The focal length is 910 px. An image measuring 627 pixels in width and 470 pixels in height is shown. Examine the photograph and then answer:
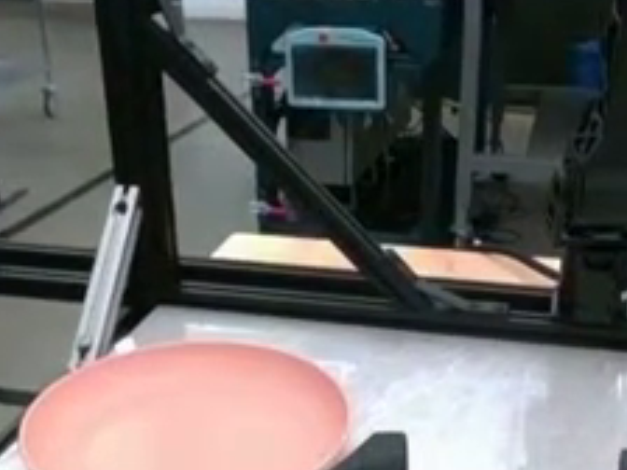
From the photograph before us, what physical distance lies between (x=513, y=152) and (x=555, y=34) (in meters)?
0.605

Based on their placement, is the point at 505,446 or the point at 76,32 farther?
the point at 76,32

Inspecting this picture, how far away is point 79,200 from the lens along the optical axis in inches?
136.24

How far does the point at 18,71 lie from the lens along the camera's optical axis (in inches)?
177.53

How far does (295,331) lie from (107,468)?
213mm

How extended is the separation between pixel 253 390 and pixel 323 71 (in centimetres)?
205.8

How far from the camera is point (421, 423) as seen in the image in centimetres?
58.9

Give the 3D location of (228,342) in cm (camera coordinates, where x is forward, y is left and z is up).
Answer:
(64.6, 5.8, -7.7)

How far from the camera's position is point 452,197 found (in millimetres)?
2931

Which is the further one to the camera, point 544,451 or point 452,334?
point 452,334

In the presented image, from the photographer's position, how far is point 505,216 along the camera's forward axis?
9.653 ft

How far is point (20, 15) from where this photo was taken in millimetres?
4876

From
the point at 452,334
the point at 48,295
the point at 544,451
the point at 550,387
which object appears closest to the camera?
the point at 544,451

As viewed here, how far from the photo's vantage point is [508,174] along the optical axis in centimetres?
288.0

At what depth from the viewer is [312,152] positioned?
281.4cm

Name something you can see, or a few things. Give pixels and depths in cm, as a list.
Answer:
- salmon plate (186, 429): 58.3 cm

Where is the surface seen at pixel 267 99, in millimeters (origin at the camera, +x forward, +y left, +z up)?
(2722, 125, 392)

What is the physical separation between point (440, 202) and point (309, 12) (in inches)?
28.96
